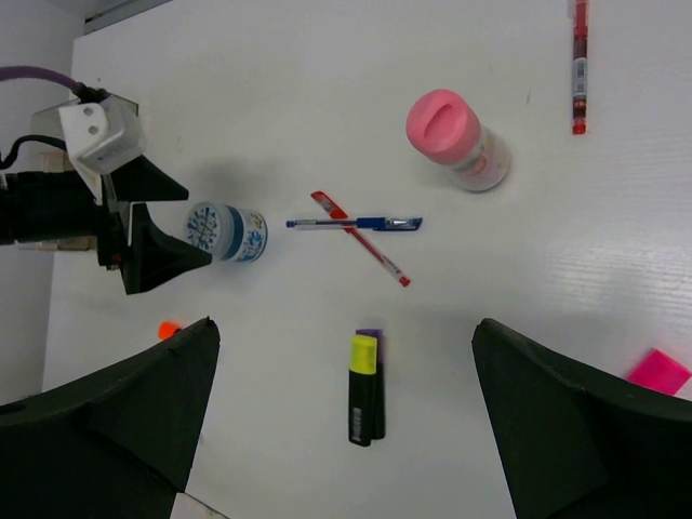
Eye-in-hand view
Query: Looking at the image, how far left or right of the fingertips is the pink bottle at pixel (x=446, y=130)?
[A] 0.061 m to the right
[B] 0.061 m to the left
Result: [A]
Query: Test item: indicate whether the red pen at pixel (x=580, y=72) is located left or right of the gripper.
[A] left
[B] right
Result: [B]
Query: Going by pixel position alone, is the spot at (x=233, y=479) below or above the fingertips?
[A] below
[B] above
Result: [A]
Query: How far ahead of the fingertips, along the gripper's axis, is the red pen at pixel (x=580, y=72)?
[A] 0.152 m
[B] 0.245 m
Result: [B]
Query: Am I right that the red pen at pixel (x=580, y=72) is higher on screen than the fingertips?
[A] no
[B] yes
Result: [B]
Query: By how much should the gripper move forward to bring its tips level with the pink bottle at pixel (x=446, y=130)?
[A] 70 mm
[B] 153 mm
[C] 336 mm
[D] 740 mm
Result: [B]
